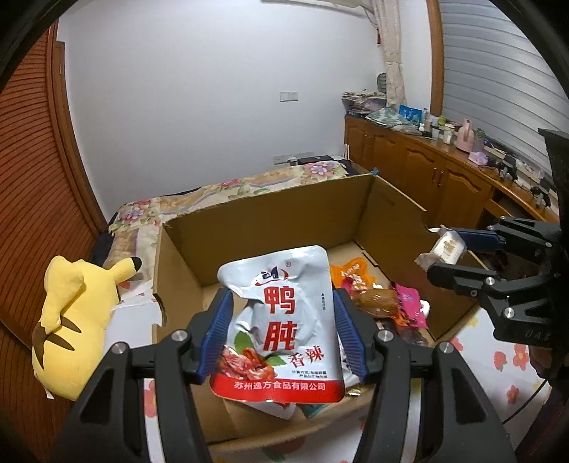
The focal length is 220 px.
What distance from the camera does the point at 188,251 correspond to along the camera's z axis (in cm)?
26.4

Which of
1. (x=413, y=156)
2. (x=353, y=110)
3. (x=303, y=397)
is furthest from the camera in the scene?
(x=353, y=110)

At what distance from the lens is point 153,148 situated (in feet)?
4.93

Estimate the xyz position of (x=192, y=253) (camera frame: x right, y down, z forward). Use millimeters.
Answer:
(-117, 22, 267)

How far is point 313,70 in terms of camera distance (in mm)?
1515

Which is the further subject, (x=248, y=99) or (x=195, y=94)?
(x=248, y=99)

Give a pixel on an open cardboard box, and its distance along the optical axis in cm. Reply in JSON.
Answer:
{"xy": [270, 221], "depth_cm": 28.4}

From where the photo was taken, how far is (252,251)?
0.989 feet

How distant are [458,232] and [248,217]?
23.0 centimetres

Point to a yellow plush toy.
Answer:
[71,313]

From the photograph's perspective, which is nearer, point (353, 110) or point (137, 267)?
point (137, 267)

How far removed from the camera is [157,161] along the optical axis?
1590mm

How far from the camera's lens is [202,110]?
1.48m

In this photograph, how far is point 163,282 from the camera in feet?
0.59

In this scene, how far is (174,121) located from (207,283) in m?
1.70

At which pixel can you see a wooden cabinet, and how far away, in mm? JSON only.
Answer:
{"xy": [427, 178], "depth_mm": 1211}

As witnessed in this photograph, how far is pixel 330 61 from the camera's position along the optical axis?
148.7 centimetres

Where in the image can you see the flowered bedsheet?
(498,360)

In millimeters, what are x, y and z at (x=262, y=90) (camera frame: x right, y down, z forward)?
(-166, -1219, 1533)

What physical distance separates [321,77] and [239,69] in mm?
735

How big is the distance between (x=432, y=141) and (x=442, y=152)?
250mm
